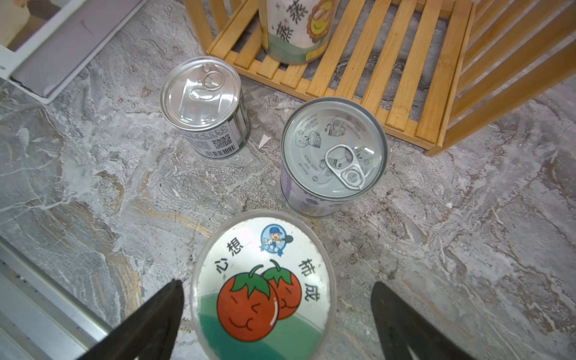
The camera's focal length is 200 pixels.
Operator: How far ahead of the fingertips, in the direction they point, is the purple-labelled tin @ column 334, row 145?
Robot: roughly 7.7 cm
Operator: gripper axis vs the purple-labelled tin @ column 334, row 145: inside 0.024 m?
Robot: no
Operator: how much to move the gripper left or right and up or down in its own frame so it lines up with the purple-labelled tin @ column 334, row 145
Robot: right 4.1 cm / up 4.2 cm
